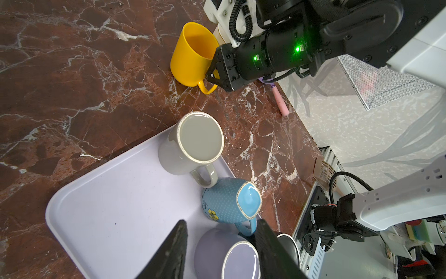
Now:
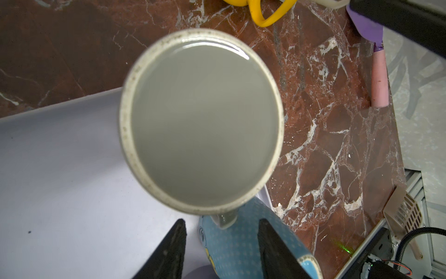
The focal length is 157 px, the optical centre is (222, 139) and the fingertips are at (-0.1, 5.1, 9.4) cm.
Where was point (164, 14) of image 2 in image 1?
[158, 100]
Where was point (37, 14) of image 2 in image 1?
[102, 116]
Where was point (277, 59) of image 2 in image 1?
[220, 105]
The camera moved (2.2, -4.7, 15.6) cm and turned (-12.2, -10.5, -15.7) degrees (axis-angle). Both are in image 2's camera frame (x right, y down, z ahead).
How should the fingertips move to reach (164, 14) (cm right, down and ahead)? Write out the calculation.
Match in image 1: (158, 100)
Lens distortion: small
With the camera's turn undone = (158, 100) rotated by (12.2, 10.5, 15.7) degrees = (203, 52)
Shift in x = 203 − 164 = 39 px
Pixels from centre = 203 − 222 = -19 px
Depth = (focal length × move right − pixels from centre × move ahead) / shift = (157 × 2.2 − (-19) × 15.6) / 39 = (345.4 − (-296.4)) / 39 = 641.8 / 39 = 16.5 cm
Right of the camera ≈ -6.1 cm
Down from the camera ≈ -12.3 cm
From the fingertips = (right, down, depth) − fingertips = (-6.1, -12.3, 16.5) − (-0.1, 5.1, 9.4) = (-6.0, -17.4, 7.1) cm
Would closing now pinch that exact spot? no
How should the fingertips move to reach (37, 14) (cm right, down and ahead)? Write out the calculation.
Match in image 1: (102, 116)
Lens distortion: small
With the camera's turn undone = (102, 116) rotated by (12.2, 10.5, 15.7) degrees = (150, 58)
Shift in x = 150 − 37 = 113 px
Pixels from centre = 150 − 222 = -72 px
Depth = (focal length × move right − pixels from centre × move ahead) / shift = (157 × 2.2 − (-72) × 15.6) / 113 = (345.4 − (-1123.2)) / 113 = 1468.6 / 113 = 13.0 cm
Right of the camera ≈ -15.4 cm
Down from the camera ≈ -9.7 cm
From the fingertips = (right, down, depth) − fingertips = (-15.4, -9.7, 13.0) − (-0.1, 5.1, 9.4) = (-15.3, -14.8, 3.6) cm
Would closing now pinch that exact spot? no
